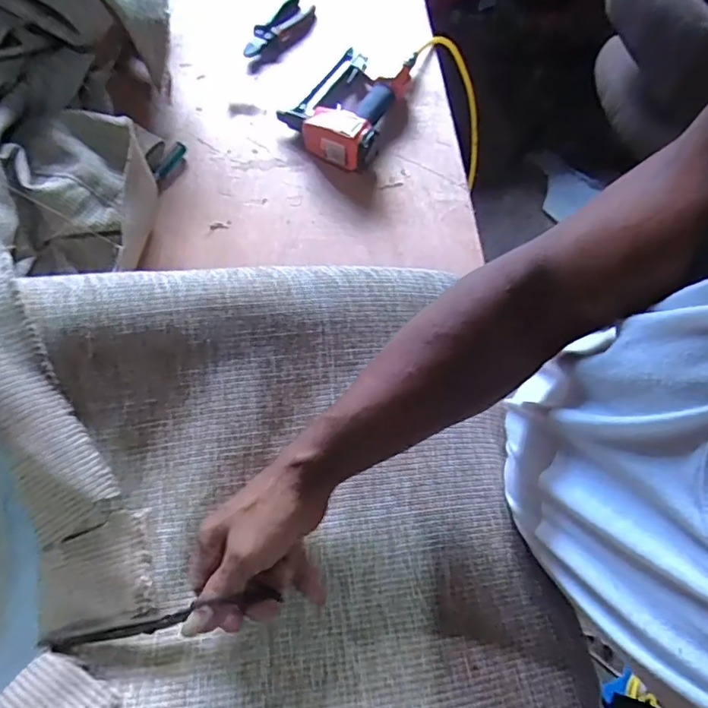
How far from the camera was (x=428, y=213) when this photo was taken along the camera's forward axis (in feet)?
2.59

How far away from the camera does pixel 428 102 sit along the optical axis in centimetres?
84.3

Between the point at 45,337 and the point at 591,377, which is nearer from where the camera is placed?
the point at 591,377

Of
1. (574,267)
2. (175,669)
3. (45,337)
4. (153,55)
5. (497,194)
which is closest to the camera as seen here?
(574,267)

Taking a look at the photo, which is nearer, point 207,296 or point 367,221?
point 207,296

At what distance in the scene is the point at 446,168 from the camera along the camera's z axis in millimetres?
800

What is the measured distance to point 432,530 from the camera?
0.47 meters

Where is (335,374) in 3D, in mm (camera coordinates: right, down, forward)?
(-17, 19, 500)

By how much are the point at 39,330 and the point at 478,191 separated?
1337mm

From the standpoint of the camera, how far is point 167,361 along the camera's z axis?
47.4 centimetres

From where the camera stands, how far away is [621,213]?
30.4 cm

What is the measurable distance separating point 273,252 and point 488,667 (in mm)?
555

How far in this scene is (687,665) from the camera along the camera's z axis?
24.7cm

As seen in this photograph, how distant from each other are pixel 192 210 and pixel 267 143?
16.1 centimetres

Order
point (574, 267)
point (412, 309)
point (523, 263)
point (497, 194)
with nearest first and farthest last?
1. point (574, 267)
2. point (523, 263)
3. point (412, 309)
4. point (497, 194)

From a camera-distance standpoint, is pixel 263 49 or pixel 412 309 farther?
pixel 263 49

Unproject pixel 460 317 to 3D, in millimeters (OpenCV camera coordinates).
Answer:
(76, -26, 382)

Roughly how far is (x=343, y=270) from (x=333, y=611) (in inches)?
12.09

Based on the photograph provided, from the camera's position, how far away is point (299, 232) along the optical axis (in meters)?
0.75

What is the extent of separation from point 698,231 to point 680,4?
34.41 inches

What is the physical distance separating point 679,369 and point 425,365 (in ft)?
0.54

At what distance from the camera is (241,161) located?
80.0 centimetres

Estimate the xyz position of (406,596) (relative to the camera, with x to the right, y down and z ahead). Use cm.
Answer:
(4.4, 20.0, 44.3)
